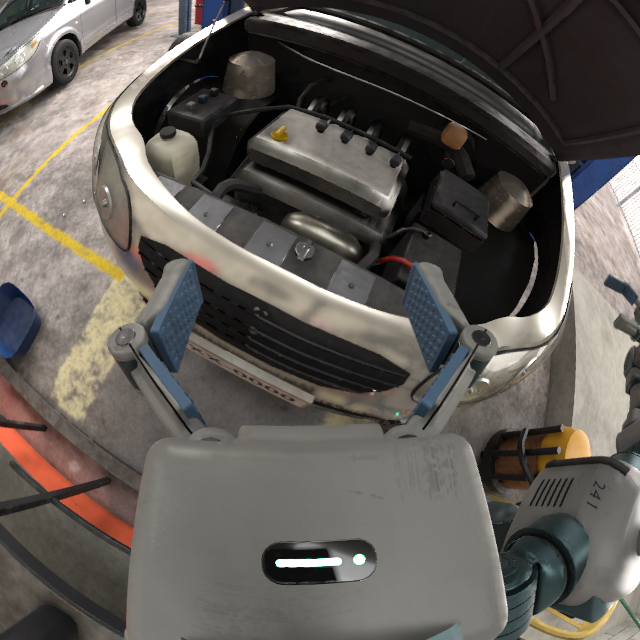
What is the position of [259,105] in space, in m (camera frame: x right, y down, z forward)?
(-0.229, -0.813, 0.936)

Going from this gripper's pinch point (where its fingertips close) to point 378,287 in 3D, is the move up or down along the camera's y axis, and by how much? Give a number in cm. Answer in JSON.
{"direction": "up", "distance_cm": 5.5}

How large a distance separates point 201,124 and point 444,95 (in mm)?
821

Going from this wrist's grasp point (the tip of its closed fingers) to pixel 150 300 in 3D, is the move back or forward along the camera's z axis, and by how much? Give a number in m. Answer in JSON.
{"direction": "back", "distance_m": 0.033}

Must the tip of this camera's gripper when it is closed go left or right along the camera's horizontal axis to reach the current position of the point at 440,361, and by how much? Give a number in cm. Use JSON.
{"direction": "right", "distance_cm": 5.4}

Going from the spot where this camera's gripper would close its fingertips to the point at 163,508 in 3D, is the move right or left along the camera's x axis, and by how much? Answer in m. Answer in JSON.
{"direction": "left", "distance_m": 0.021}

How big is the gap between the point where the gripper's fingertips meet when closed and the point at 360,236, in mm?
725

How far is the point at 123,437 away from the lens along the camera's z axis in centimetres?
107.6

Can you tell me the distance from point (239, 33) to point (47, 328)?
173.5 centimetres

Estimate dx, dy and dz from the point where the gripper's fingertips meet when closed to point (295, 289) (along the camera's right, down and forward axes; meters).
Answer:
(-0.042, -0.043, 0.469)

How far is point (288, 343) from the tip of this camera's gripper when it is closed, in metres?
0.51

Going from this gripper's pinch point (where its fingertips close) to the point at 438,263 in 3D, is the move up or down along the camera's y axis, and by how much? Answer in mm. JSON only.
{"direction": "up", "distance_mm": 135}

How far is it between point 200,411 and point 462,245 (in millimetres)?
1206

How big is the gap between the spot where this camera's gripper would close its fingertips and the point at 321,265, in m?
0.53

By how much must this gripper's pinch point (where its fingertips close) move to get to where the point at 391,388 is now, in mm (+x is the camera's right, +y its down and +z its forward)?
(174, 178, 548)

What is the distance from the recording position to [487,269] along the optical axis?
99.0cm

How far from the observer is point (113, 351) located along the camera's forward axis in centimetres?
8.2

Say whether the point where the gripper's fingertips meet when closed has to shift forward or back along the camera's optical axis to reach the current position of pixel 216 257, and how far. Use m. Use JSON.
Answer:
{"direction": "forward", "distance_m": 0.465}

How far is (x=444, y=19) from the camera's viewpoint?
19.70 inches

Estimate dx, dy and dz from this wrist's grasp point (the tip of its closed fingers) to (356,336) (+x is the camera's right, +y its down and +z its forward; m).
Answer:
(0.083, 0.052, 0.487)
